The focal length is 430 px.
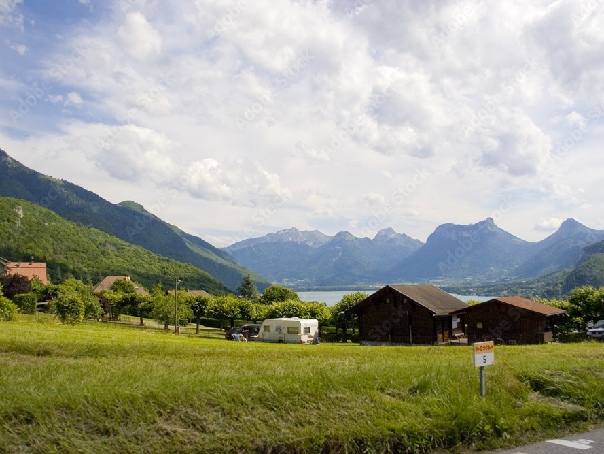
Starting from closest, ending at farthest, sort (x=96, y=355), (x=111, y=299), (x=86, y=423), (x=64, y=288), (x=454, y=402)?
(x=86, y=423), (x=454, y=402), (x=96, y=355), (x=64, y=288), (x=111, y=299)

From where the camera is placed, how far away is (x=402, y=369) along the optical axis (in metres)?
8.64

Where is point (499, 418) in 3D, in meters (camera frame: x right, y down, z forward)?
(3.08, 2.98, 6.57)

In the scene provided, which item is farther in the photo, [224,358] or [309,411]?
[224,358]

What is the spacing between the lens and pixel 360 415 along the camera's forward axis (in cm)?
624

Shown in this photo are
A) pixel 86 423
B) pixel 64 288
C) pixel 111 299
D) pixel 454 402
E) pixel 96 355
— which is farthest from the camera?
pixel 111 299

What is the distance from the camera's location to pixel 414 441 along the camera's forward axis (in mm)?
5943

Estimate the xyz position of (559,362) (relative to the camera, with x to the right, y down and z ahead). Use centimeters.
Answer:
(622, 327, 1014)

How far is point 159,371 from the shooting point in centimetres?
822

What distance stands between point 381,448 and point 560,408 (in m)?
3.69

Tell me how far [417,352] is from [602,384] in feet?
33.2

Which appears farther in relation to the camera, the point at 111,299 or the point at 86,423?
the point at 111,299

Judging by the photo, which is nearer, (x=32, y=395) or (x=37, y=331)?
(x=32, y=395)

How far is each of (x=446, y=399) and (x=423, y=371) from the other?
1.29 m

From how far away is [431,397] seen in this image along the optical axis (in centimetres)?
685

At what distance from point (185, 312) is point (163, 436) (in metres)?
50.8

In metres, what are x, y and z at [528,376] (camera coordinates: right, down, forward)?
(4.50, 2.96, 8.35)

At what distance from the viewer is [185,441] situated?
5436mm

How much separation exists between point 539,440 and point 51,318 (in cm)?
3688

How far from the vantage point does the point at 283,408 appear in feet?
20.5

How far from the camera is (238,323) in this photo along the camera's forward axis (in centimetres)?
6767

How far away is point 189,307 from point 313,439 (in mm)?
64599

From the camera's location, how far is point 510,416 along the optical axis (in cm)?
671
